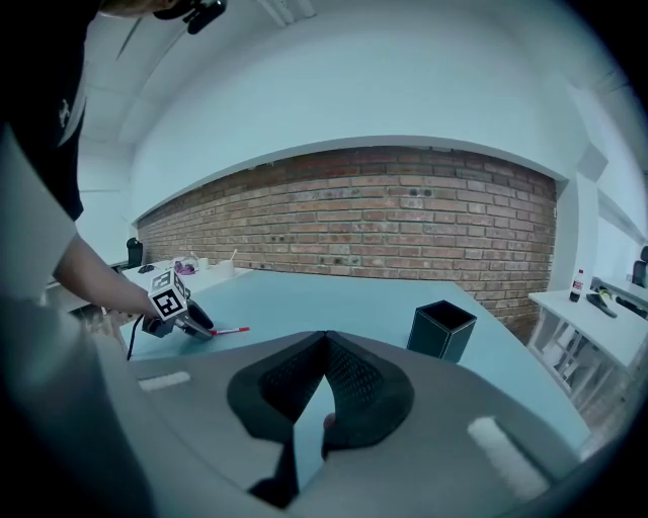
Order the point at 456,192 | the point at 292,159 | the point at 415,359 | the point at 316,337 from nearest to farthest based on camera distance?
the point at 415,359
the point at 316,337
the point at 456,192
the point at 292,159

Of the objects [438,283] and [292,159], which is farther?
[292,159]

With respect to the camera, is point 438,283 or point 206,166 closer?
point 438,283

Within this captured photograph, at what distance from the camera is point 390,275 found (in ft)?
2.45

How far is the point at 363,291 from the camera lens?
611mm

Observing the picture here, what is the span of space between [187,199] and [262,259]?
104.8 centimetres

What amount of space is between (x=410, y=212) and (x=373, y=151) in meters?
0.35

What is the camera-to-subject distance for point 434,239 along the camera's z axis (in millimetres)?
651

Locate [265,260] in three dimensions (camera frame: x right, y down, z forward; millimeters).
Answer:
(-388, 14, 940)

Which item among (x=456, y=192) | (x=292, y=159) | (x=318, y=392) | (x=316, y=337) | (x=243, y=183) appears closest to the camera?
(x=316, y=337)

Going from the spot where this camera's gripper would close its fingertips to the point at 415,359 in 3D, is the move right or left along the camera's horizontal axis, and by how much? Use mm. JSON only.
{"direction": "right", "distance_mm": 53}

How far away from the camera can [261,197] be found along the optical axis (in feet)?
2.83

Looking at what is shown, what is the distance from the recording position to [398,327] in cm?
37.3

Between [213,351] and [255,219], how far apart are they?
2.632 feet

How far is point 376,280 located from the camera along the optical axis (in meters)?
0.73

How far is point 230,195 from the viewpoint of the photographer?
3.049ft

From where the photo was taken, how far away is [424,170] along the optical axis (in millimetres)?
599

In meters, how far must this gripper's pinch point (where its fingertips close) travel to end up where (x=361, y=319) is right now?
0.36

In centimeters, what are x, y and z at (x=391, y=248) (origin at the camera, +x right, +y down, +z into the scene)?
(31.9, -4.9, 72.0)

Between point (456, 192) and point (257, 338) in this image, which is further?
point (456, 192)

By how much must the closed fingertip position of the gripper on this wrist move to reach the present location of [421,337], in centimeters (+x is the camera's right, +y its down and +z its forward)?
(18.7, 9.7, 13.8)

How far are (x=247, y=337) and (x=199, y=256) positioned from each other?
125.9 cm

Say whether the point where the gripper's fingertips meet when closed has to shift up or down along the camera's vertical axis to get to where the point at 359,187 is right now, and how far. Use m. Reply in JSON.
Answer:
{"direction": "up", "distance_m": 0.400}

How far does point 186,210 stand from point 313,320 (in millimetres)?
1581

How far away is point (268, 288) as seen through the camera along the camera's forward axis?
0.66 m

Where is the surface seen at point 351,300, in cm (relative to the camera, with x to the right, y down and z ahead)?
(9.2, 15.5, 54.1)

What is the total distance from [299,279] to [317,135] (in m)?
0.70
